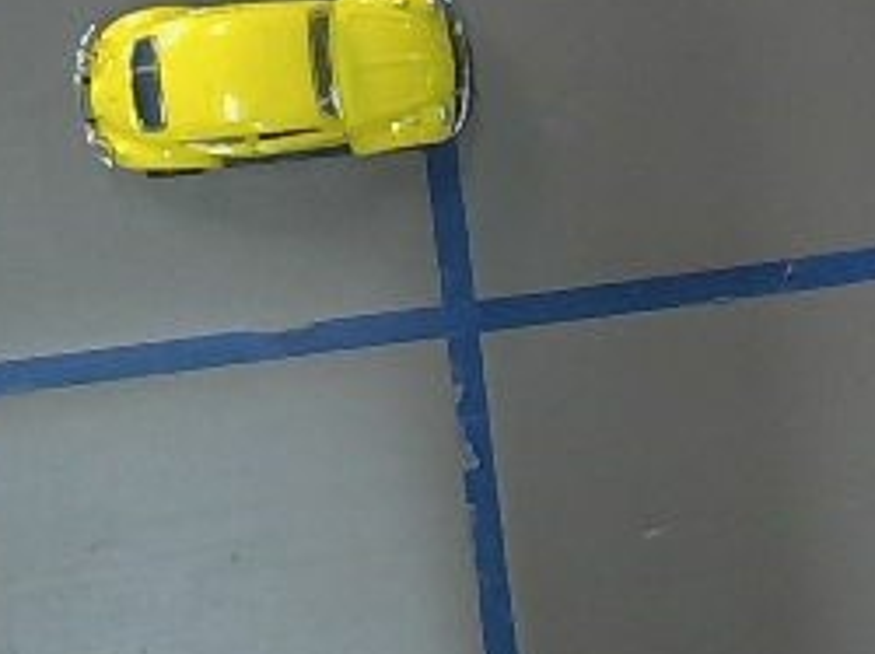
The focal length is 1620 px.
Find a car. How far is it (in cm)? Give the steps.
Pixel: (278, 78)
Edges: (84, 101), (466, 57)
Apparent span = sqrt((466 - 84)**2 + (101 - 57)**2) = 385 px
True span ~ 11.2 cm
Depth = focal length * true span / apparent span = 1620 * 11.2 / 385 = 47.1 cm
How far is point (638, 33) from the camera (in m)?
0.489
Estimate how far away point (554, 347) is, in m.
0.500
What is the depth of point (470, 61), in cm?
49.0
